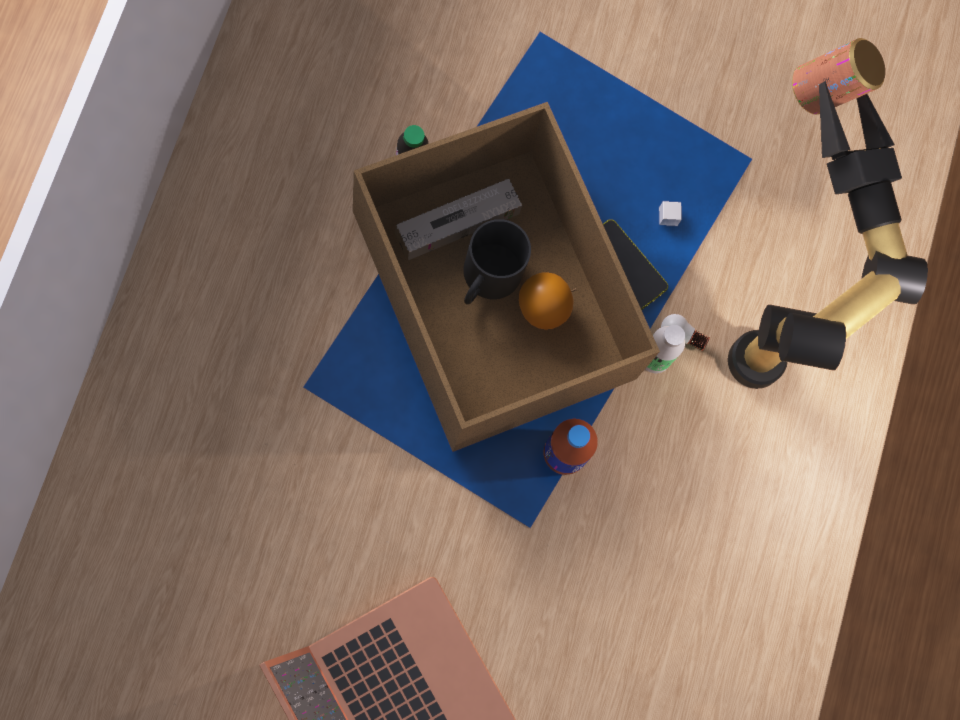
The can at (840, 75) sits 2.0 m from the camera.
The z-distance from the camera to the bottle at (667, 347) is 2.2 m.
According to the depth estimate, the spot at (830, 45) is 2.4 m from the camera.
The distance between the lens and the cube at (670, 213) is 2.3 m.
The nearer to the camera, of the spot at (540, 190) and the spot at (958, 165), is the spot at (540, 190).
